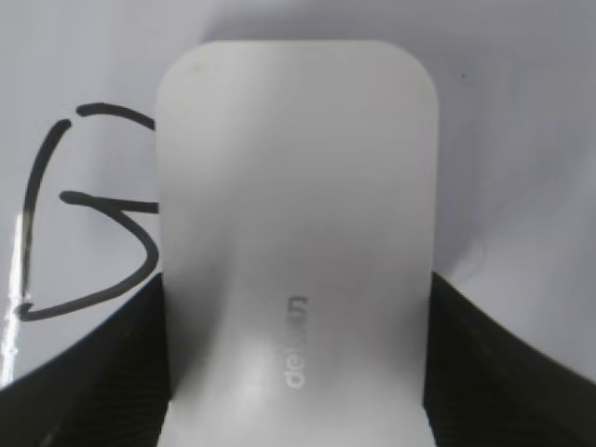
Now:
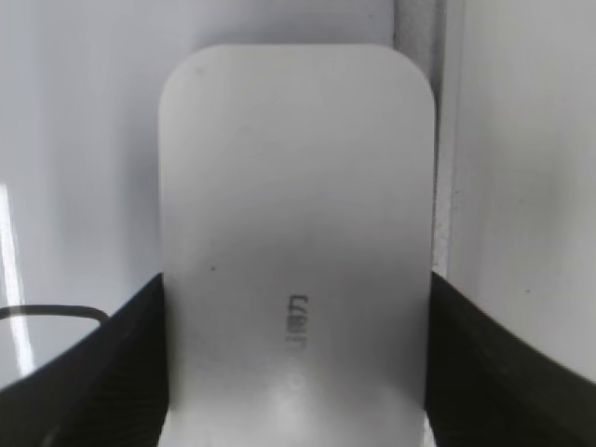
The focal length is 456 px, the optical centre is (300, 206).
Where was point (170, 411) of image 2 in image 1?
moved
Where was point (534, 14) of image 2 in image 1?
out of view
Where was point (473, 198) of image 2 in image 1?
out of view
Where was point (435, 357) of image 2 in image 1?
on the gripper
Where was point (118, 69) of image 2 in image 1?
out of view
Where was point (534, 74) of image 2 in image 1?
out of view
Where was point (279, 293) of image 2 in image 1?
moved
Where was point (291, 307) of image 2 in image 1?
moved
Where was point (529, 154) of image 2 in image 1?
out of view
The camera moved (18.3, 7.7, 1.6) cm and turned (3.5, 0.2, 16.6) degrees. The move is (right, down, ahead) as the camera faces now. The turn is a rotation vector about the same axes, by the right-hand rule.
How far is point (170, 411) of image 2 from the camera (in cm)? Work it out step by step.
Same point in image 1: it moved, so can't triangulate
Depth ~ 10.6 cm
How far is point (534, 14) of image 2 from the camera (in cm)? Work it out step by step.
Same point in image 1: out of view, so can't triangulate
Depth ~ 13.8 cm
